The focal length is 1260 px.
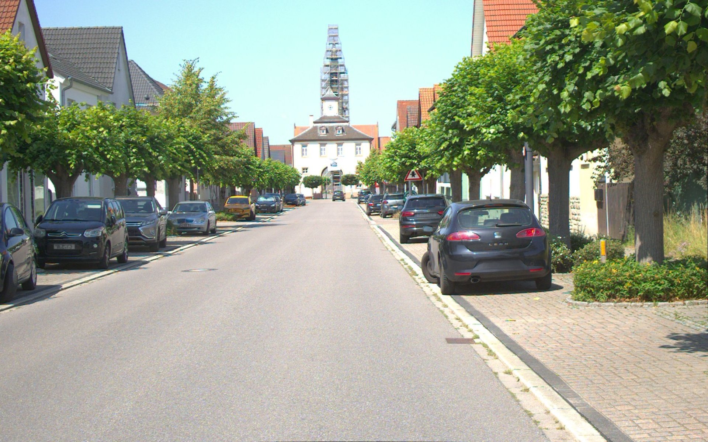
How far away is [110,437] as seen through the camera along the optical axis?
8.14 m

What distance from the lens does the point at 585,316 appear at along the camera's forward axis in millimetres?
15637

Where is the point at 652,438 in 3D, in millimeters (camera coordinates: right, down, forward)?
(1919, 1408, 8074)

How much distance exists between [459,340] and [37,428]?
6.10m

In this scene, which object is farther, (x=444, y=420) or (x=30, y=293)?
(x=30, y=293)

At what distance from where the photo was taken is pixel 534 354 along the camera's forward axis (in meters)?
12.3

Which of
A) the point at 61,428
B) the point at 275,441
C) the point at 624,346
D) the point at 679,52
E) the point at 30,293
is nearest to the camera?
the point at 275,441

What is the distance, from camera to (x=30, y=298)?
66.7 feet

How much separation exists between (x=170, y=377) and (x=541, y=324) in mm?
5685

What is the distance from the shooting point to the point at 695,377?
10296 millimetres

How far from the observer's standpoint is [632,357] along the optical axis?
1177 centimetres

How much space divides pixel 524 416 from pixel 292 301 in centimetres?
996

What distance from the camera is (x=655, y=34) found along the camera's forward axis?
997 cm

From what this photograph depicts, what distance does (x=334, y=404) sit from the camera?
9.45 meters

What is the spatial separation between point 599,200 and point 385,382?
27569mm

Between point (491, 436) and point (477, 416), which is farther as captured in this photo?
point (477, 416)

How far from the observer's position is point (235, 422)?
8667 millimetres

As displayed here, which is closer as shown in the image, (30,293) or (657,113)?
(657,113)

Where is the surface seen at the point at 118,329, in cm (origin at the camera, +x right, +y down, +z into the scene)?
(-277, 133, 1500)

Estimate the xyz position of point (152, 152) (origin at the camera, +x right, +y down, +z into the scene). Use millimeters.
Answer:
(-6527, -2082, 41512)

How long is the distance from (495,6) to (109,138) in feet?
106

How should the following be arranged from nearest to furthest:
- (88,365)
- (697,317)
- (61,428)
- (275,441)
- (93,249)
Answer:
(275,441)
(61,428)
(88,365)
(697,317)
(93,249)

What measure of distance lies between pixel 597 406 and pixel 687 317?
19.6 ft
